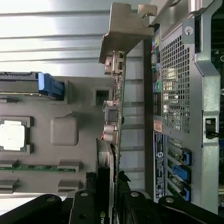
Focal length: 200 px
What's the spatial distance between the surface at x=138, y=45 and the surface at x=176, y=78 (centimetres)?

About 13.3 centimetres

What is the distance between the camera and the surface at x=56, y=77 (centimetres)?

About 33.8 centimetres

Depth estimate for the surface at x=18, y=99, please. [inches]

About 13.1 inches

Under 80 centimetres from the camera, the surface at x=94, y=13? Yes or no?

Yes

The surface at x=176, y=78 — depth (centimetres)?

About 24.9 centimetres

